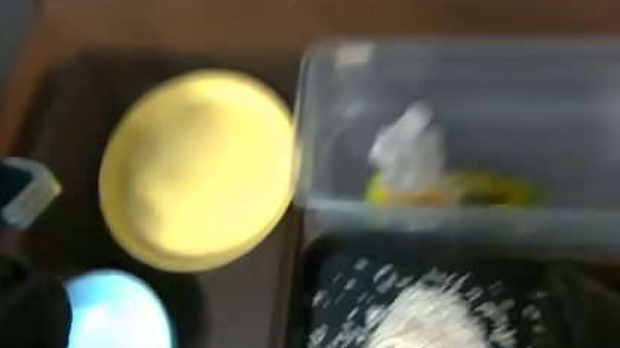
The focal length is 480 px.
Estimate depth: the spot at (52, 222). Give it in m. 0.450 m.
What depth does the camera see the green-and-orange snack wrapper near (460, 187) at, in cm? 39.8 cm.
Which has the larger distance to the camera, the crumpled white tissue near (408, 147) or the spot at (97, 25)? The spot at (97, 25).
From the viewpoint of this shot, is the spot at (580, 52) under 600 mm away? Yep.
